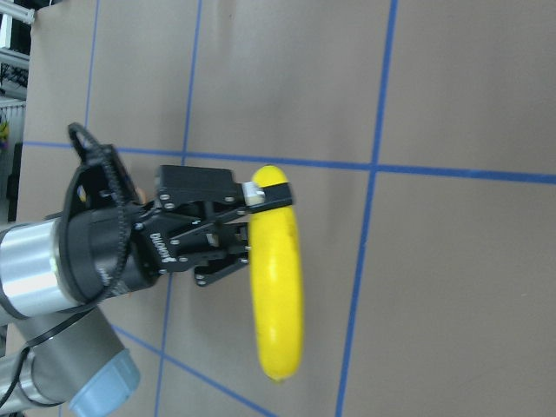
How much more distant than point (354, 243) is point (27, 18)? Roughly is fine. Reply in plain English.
Depth difference is 26 inches.
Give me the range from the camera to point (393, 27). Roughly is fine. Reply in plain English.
The camera is 21 inches from point (393, 27).
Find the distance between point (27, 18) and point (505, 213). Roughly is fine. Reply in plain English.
Straight line: 55 inches.
